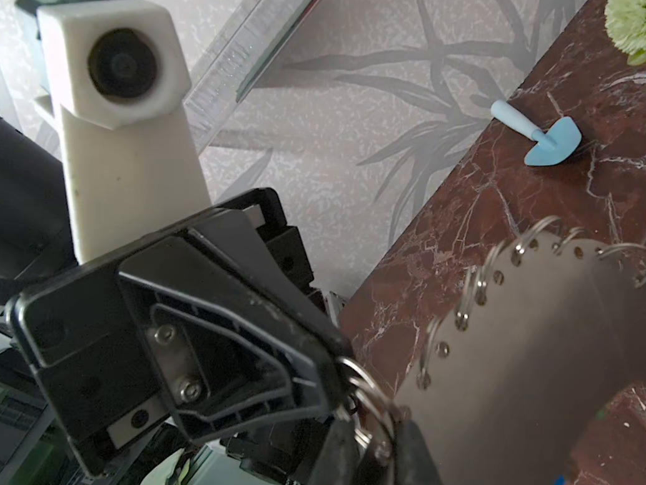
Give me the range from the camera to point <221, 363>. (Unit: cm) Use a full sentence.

Point <221, 363> appears at a camera distance of 15.2 centimetres.

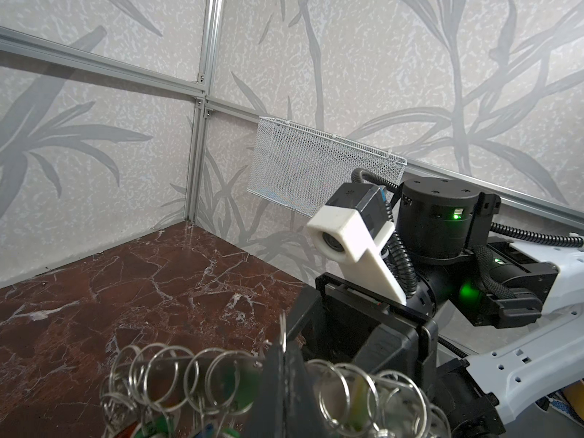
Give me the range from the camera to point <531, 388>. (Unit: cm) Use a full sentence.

Point <531, 388> appears at a camera distance of 31.4 centimetres.

